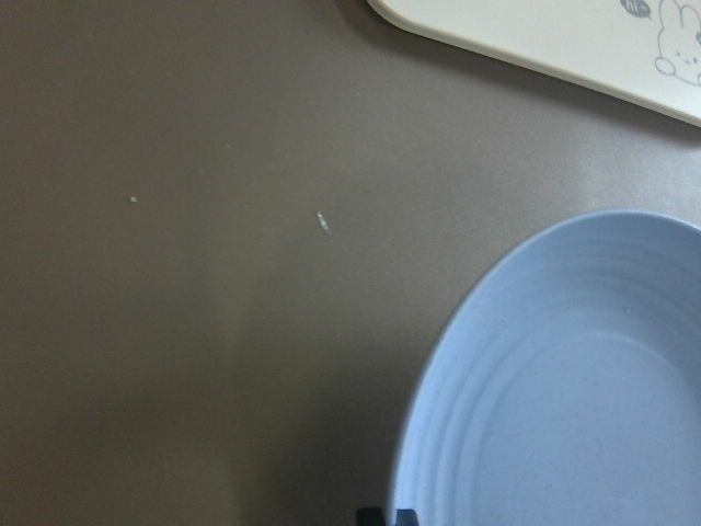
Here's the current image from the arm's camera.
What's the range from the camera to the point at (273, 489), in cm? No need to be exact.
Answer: 20 centimetres.
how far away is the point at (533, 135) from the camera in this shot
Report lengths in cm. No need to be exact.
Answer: 29 centimetres.
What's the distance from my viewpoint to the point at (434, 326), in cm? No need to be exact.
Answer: 25 centimetres.
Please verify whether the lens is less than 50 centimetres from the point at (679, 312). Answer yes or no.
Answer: Yes.
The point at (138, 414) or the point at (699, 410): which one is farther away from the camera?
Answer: The point at (699, 410).
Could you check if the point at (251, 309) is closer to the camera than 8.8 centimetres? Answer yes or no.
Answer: No.
